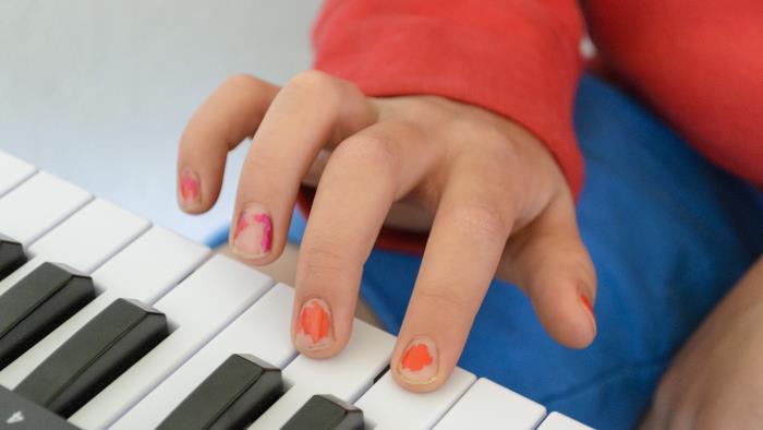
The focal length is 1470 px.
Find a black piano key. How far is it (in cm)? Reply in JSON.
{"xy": [95, 356], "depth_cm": 37.1}
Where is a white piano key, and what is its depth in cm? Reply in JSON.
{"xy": [91, 236], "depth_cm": 41.0}
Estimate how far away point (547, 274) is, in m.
0.43
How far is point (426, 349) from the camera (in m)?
0.38
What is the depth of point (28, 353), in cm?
37.6
